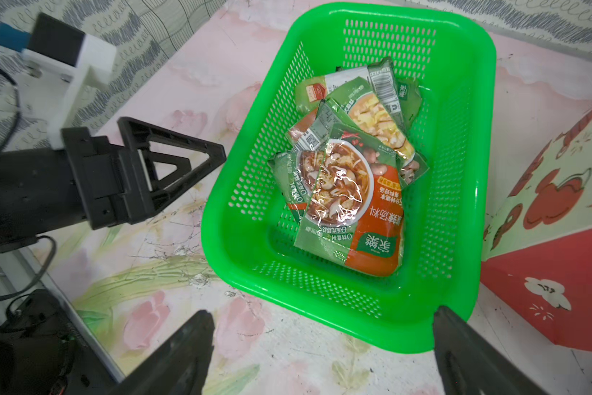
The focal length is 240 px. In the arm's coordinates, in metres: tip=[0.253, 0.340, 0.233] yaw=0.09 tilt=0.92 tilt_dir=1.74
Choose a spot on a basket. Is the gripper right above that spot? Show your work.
Basket: pixel (441, 49)
Where the gripper would land: (335, 315)
Error right in the picture ≈ 0.154 m
Error up in the picture ≈ 0.309 m
Picture right, in the arm's axes = (cos(yaw), sin(yaw)) = (cos(0.09), sin(0.09)) = (0.996, 0.090)
Picture up, in the arm's axes = (-sin(yaw), cos(yaw)) = (-0.090, 0.996)
Move = error right × picture right + error up × picture up = 0.154 × (0.996, 0.090) + 0.309 × (-0.090, 0.996) = (0.126, 0.322) m
New position = tip + move = (0.253, 0.340) + (0.126, 0.322) = (0.379, 0.662) m
Length of the move = √(0.126² + 0.322²) = 0.346 m
Lined up (within 0.02 m)? 0.346 ≥ 0.02, so no
